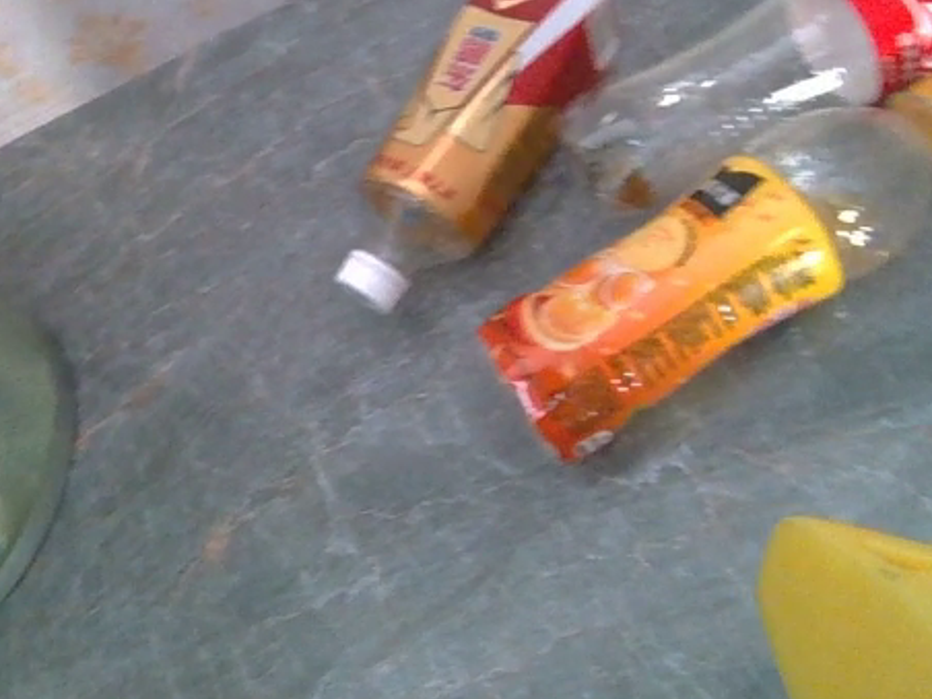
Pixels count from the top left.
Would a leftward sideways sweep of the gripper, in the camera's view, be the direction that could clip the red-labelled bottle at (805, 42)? no
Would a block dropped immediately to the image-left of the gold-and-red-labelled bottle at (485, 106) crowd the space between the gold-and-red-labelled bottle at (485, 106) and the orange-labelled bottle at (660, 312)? no
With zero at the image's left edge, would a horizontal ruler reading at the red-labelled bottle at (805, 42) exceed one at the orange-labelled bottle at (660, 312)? yes
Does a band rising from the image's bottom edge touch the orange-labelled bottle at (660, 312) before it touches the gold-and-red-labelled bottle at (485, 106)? yes
